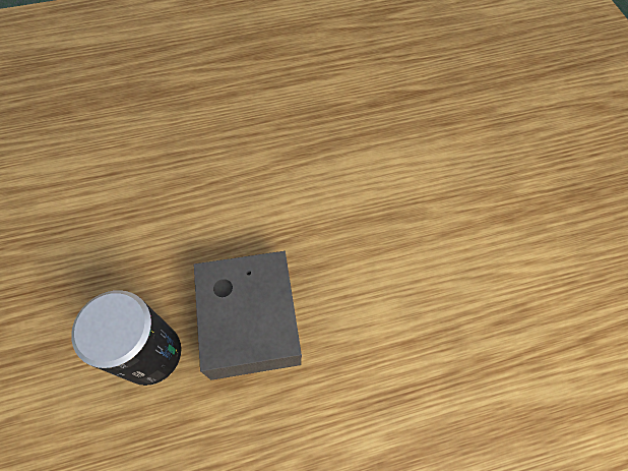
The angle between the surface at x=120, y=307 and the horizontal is 0 deg.
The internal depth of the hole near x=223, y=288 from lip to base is 0.011 m.
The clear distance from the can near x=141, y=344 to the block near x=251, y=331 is 0.028 m.
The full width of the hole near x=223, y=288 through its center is 0.019 m.
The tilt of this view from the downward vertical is 25 deg.
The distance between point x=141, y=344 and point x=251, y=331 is 0.106 m.
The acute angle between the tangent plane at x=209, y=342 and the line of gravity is 90 deg.
